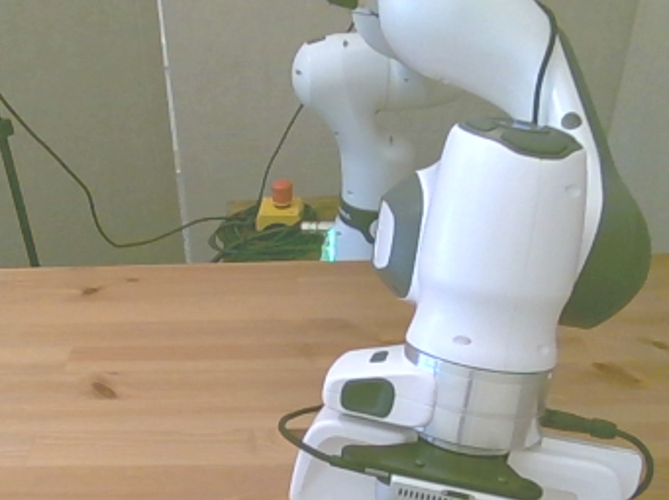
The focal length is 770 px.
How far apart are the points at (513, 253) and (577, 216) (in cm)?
4.2
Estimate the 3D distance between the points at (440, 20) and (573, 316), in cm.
24.5
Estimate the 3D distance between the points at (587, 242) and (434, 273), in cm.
12.9
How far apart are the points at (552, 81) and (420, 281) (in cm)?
22.9
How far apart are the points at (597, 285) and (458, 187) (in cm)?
14.4
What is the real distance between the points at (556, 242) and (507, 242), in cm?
2.6
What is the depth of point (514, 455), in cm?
44.7
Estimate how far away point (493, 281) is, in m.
0.404
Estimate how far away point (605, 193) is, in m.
0.506
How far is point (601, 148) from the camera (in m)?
0.540
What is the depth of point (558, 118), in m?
0.552
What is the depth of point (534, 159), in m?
0.394
